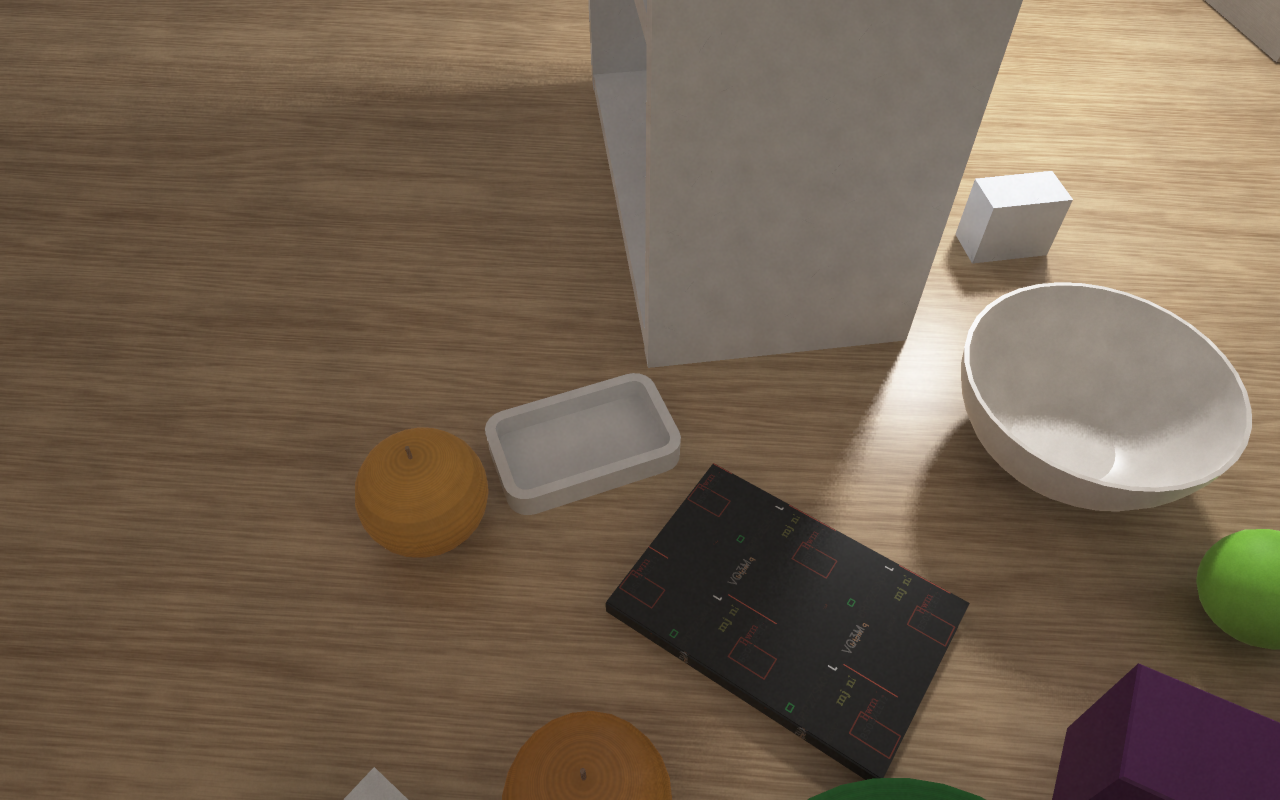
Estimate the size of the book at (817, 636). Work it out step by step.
True size ≈ 18.0 cm
Endpoints: (650, 544), (923, 694)
Size in the image = √((923 - 650)² + (694 - 544)²) = 311 px
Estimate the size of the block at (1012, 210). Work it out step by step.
True size ≈ 6.8 cm
Endpoints: (1009, 175), (1018, 257)
Size in the image = √((1018 - 1009)² + (257 - 175)²) = 82 px
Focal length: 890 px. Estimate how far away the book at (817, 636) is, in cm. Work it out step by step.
Distance = focal length × true size / size in the image = 890 × 18.0 / 311 = 51.5 cm
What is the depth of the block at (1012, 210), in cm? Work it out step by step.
Distance = focal length × true size / size in the image = 890 × 6.8 / 82 = 73.8 cm
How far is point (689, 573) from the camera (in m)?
0.548
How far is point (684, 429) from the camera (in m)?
0.632
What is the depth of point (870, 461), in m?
0.615
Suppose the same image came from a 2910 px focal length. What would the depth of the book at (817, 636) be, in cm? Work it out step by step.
Distance = focal length × true size / size in the image = 2910 × 18.0 / 311 = 168.4 cm
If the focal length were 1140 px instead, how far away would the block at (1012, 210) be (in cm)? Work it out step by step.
Distance = focal length × true size / size in the image = 1140 × 6.8 / 82 = 94.5 cm
